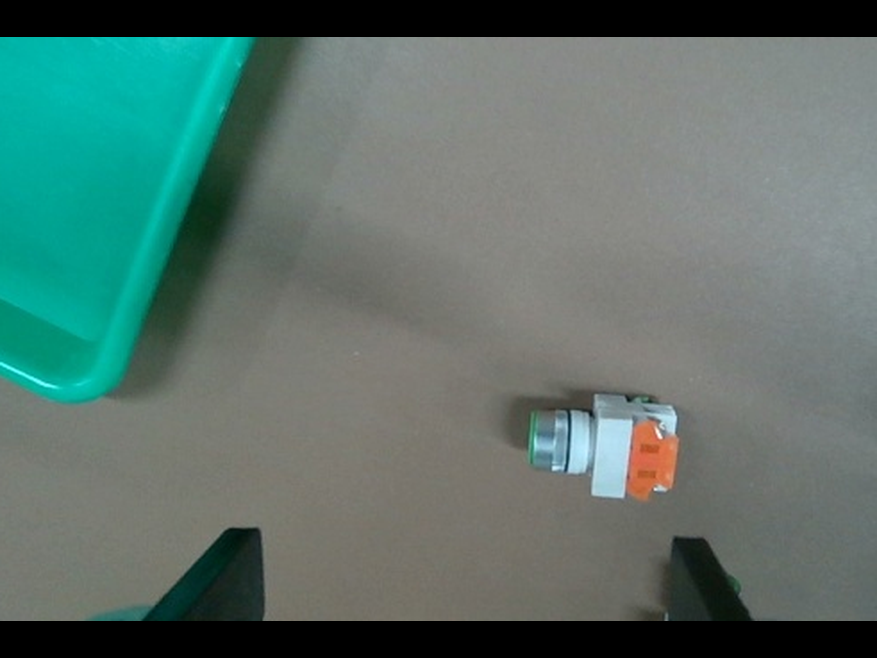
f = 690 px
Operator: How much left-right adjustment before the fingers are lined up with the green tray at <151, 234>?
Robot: Left: 0.135 metres.
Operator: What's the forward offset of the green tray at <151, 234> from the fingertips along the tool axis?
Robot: About 0.120 metres.
